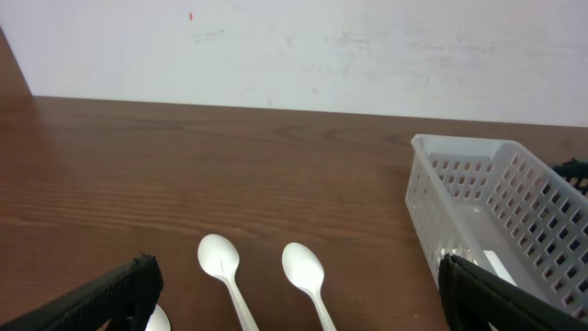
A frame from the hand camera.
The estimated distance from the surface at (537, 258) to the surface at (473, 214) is 85 millimetres.
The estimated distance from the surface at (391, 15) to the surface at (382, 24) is 20 millimetres.
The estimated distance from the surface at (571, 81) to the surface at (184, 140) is 722 millimetres.
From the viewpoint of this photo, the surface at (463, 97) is 584 millimetres away.
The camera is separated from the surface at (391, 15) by 504 millimetres.
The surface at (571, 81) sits 561 millimetres from the camera.
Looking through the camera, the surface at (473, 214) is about 374 millimetres away.
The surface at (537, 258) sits 298 millimetres from the camera.
